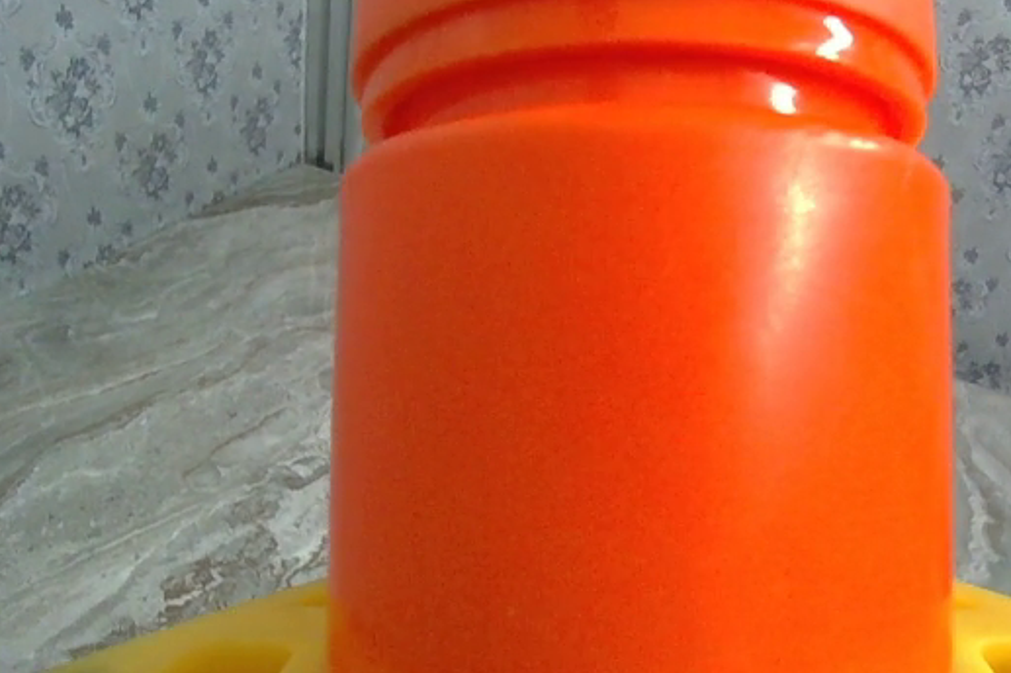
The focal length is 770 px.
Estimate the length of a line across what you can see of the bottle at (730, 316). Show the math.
Physical size ≈ 4.6 cm
Endpoints: (337, 316), (949, 316)
Apparent size = 949 − 337 = 612 px
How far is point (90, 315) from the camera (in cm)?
45.1
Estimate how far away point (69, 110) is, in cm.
46.9
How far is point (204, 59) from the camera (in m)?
0.57
